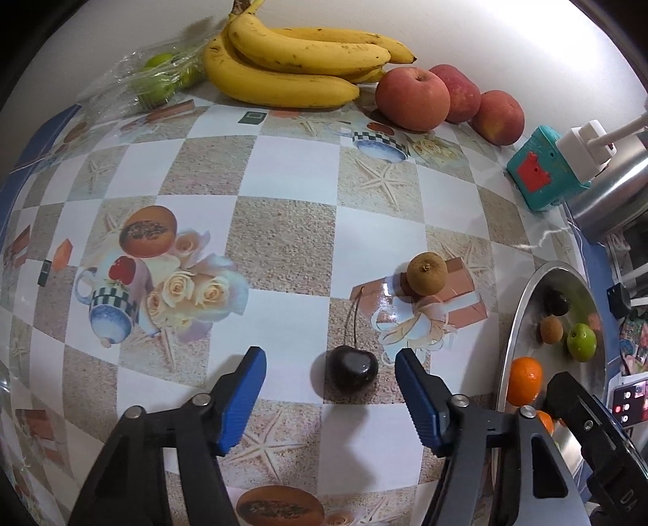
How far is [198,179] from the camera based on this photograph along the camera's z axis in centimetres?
14.9

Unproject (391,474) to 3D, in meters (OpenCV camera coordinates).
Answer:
(0.039, 0.116, 0.117)

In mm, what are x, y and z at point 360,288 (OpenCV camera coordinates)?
(19, 2, 146)

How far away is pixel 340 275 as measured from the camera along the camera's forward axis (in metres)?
0.146

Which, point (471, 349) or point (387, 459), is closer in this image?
point (387, 459)

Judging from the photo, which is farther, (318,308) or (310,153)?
(310,153)

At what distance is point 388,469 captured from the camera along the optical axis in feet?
0.386

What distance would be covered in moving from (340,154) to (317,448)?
19.9cm

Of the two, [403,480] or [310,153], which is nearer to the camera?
[403,480]

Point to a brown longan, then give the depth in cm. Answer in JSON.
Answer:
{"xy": [427, 273], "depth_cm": 13.2}

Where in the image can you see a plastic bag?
(158, 77)

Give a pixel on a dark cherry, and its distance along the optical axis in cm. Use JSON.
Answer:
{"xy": [351, 368], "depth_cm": 11.5}

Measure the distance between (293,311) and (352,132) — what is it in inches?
6.21

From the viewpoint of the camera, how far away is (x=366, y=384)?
11.5 cm

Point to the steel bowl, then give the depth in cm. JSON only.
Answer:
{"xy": [523, 308], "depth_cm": 12.7}

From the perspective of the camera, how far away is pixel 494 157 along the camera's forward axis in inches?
8.75

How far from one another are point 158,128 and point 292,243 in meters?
0.187

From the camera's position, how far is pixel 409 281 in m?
0.142

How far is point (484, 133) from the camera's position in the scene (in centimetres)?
22.5

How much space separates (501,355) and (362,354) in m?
0.119

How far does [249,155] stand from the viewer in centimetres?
15.9
